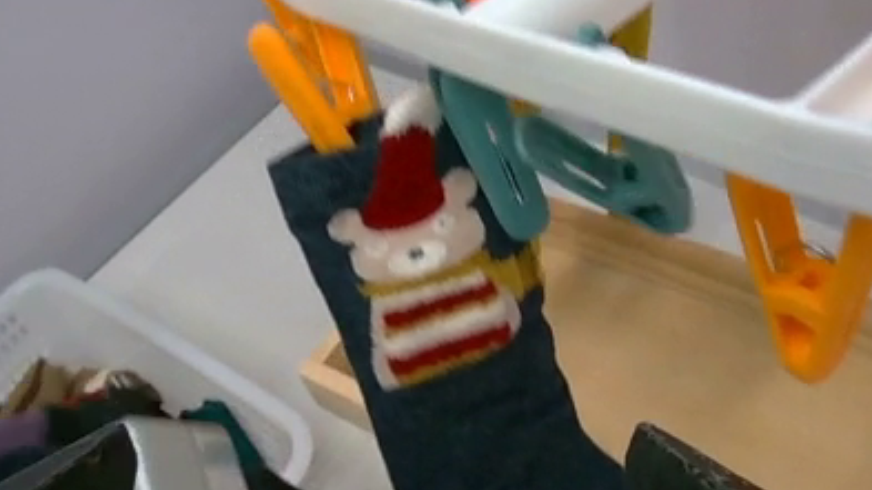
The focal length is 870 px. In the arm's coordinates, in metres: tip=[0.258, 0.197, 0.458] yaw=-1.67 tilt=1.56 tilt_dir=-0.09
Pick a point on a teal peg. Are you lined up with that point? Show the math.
Teal peg: at (498, 156)
Going straight down, the gripper lands: below the image
Offset right in the image: about 0.023 m
Offset up in the image: about 0.111 m
Image right, in the arm's axes = (cos(yaw), sin(yaw)) = (cos(-1.67), sin(-1.67)) = (-0.099, -0.995)
Image up, in the arm's axes = (-sin(yaw), cos(yaw)) = (0.995, -0.099)
Move = offset right * image right + offset up * image up = 0.023 * (-0.099, -0.995) + 0.111 * (0.995, -0.099) = (0.108, -0.034) m
Target = tip + move = (0.258, 0.197) + (0.108, -0.034) = (0.366, 0.163) m
Length of the move = sqrt(0.108^2 + (-0.034)^2) = 0.113 m
Lined up (within 0.02 m)? 0.113 >= 0.02, so no
